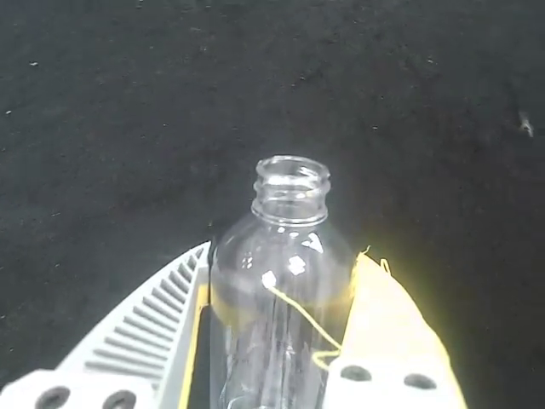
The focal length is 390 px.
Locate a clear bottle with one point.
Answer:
[290, 197]

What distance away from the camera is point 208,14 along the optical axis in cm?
23.1

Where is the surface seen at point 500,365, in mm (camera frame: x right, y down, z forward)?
(137, 96, 223)

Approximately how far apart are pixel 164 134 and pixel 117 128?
2.7 cm

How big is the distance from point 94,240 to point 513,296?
0.24 metres

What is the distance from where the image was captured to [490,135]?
0.23 m

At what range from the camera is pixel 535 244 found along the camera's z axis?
0.752 feet

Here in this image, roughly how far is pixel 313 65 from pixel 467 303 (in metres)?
0.17

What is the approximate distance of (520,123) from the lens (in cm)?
23.4

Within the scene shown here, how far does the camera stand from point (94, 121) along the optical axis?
0.731 ft

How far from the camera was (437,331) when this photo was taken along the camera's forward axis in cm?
22.2

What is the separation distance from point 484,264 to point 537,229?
3.9cm

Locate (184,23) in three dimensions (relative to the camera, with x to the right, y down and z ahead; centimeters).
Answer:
(-4.7, -10.4, 23.0)

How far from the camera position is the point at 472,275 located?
0.742ft

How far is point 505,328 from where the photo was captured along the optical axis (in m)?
0.23
